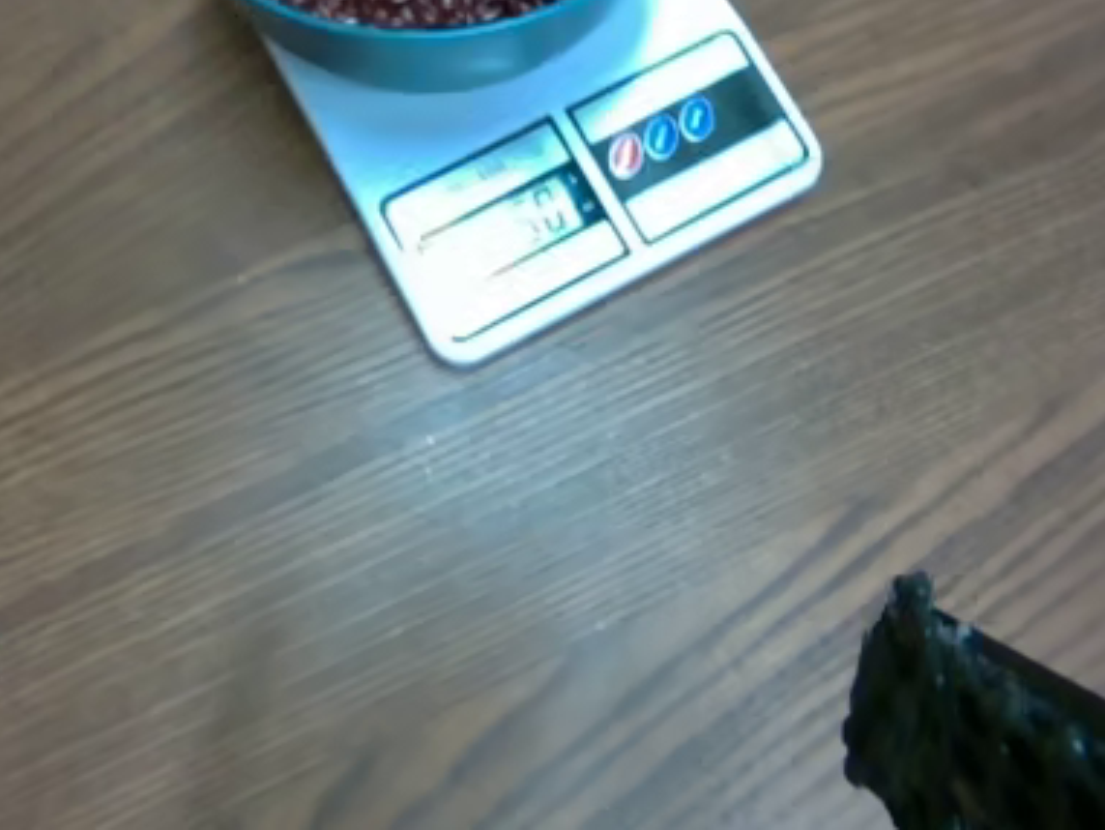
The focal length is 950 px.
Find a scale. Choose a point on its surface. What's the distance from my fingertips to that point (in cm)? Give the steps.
Where the fingertips would meet: pixel (414, 645), depth: about 9.5 cm
Scale: pixel (540, 181), depth: about 32.2 cm
Forward = object depth - fingertip depth = 32.2 - 9.5 = 22.7 cm
Right of the fingertips: about 4.1 cm
Down from the fingertips: about -7.8 cm
Distance = sqrt(forward^2 + right^2 + down^2) = sqrt(22.7^2 + 4.1^2 + (-7.8)^2) = 24.4 cm
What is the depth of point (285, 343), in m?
0.330
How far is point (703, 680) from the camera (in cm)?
29.1
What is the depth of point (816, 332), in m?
0.321
